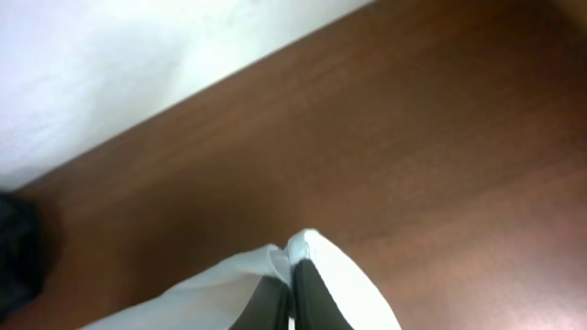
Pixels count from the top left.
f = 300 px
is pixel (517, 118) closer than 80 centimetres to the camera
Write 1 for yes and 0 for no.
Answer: 1
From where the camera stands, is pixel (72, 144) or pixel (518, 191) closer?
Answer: Closer: pixel (518, 191)
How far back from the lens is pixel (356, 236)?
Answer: Its depth is about 48.7 centimetres.
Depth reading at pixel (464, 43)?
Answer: 53.3 centimetres or so.
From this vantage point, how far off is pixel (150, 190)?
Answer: About 61.3 centimetres.
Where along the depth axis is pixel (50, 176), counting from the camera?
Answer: About 69.6 centimetres.
